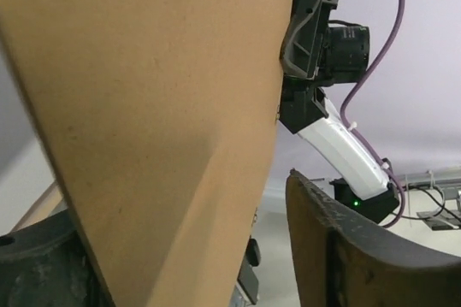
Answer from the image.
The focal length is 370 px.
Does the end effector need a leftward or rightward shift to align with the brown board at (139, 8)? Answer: left
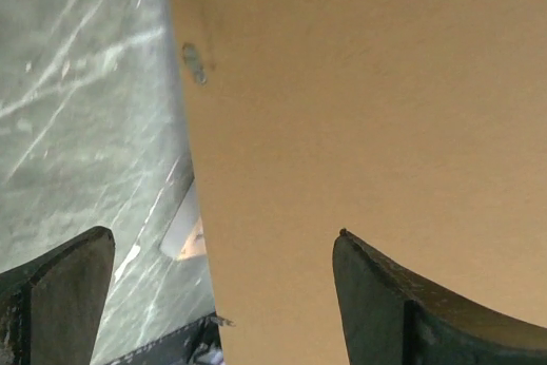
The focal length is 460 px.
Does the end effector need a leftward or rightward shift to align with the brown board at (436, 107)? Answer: right
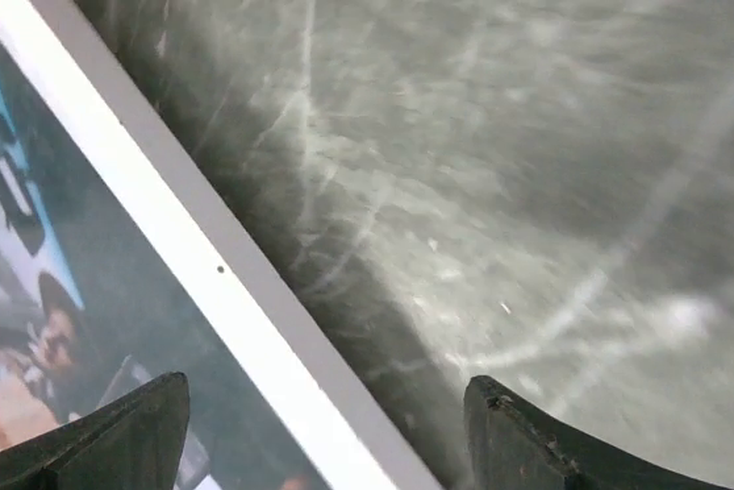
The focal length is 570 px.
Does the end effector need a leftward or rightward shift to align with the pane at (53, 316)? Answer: left
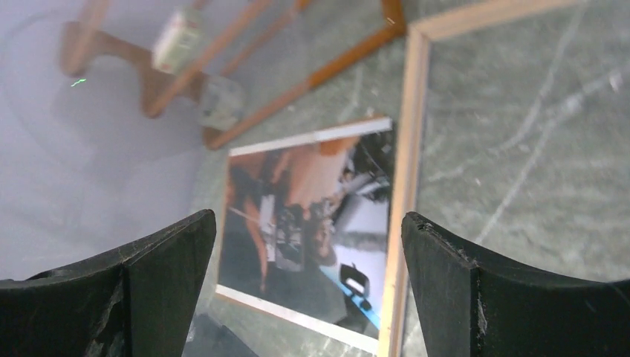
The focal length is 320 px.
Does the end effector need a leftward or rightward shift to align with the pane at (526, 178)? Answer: right
